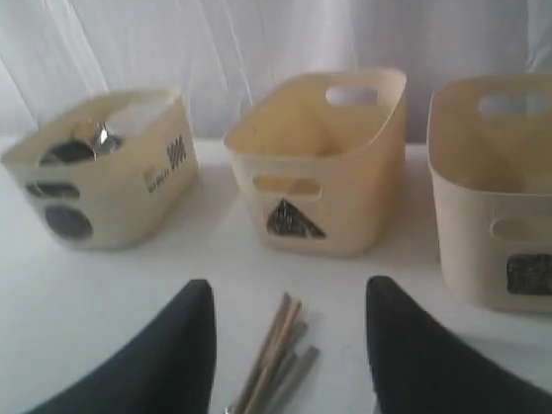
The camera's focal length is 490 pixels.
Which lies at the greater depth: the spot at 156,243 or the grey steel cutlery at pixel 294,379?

spot at 156,243

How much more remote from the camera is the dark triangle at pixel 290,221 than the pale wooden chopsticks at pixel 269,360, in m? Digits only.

0.098

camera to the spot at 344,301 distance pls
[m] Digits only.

0.502

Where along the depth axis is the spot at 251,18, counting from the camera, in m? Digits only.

0.777

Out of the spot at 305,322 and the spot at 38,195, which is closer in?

spot at 305,322

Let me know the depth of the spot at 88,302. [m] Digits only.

0.560

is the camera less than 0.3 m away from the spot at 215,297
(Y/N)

N

